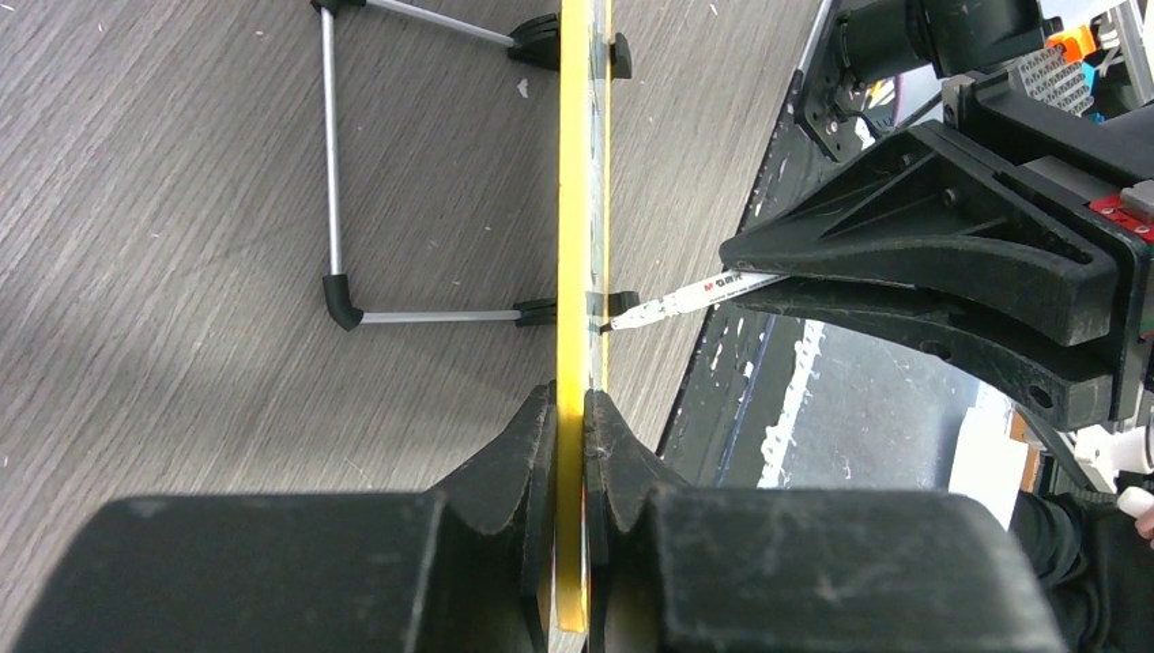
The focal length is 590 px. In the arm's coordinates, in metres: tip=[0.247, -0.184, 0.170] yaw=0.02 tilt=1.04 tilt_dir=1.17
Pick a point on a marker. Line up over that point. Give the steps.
Marker: pixel (731, 285)
Going straight down, the gripper lands at: (379, 377)
Offset right in the image ~ 0.096 m
Offset up in the image ~ 0.038 m
Image right, in the arm's axes = (cos(yaw), sin(yaw)) = (cos(0.02), sin(0.02)) = (1.000, 0.020)
Image up, in the arm's axes = (-sin(yaw), cos(yaw)) = (-0.020, 1.000)
Move = offset right * image right + offset up * image up = 0.096 * (1.000, 0.020) + 0.038 * (-0.020, 1.000) = (0.095, 0.040) m
Goal = tip + move = (0.247, -0.184) + (0.095, 0.040) = (0.342, -0.144) m
Distance to move = sqrt(0.095**2 + 0.040**2) = 0.103 m
Lined up before moving (within 0.02 m)? 0.103 >= 0.02, so no
